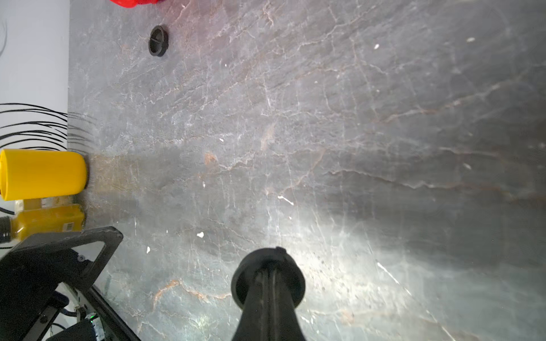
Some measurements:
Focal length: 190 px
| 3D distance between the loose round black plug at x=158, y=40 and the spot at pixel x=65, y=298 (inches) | 11 |
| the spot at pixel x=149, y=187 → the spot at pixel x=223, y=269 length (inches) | 6 |
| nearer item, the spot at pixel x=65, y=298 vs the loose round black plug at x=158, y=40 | spot at pixel x=65, y=298 |
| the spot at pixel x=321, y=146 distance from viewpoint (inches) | 6 |
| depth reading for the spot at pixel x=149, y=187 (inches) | 11 |
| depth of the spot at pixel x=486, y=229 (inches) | 4 |
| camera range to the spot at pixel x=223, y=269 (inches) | 8 |
